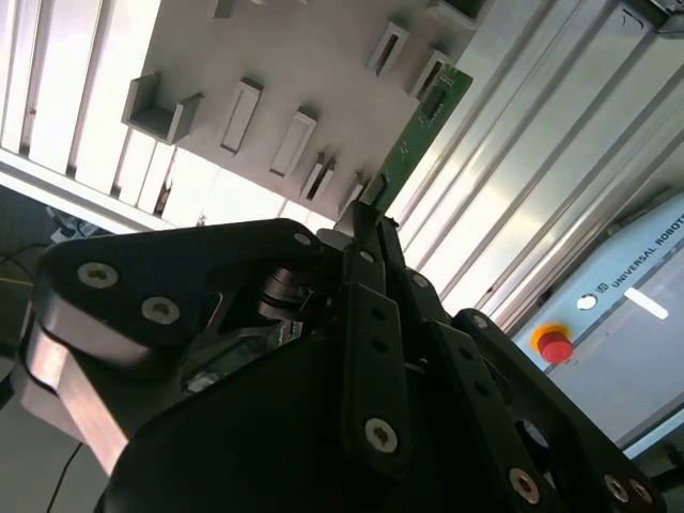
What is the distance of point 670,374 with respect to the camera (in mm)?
433

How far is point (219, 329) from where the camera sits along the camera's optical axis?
4.02 inches

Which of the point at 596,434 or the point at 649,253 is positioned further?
the point at 649,253

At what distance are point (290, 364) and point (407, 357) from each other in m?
0.040

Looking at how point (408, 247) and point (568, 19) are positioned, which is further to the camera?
point (408, 247)

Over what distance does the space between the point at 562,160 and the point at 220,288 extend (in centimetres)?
34.3

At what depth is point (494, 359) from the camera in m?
0.114

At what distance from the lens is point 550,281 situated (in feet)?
1.342

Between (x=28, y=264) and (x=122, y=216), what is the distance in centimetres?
127.4

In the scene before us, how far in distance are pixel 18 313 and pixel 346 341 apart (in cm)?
179.9

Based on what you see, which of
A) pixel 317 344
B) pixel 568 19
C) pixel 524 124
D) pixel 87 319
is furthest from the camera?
pixel 524 124

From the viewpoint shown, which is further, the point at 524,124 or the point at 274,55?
the point at 524,124

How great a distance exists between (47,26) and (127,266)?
1.109 feet

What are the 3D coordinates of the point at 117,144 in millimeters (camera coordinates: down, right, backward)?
(-92, -189, -355)

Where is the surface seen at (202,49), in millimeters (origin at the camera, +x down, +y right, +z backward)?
(-150, -102, -310)

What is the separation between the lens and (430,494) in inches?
2.67

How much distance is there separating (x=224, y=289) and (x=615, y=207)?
1.270ft

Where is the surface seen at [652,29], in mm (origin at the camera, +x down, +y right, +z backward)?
(-161, 224, -301)

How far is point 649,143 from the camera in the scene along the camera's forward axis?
1.126 feet

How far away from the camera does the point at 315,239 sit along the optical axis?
0.121 metres

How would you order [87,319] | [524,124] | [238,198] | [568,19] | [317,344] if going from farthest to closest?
1. [238,198]
2. [524,124]
3. [568,19]
4. [317,344]
5. [87,319]

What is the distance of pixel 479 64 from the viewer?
317 mm

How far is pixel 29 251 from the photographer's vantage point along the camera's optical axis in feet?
4.398
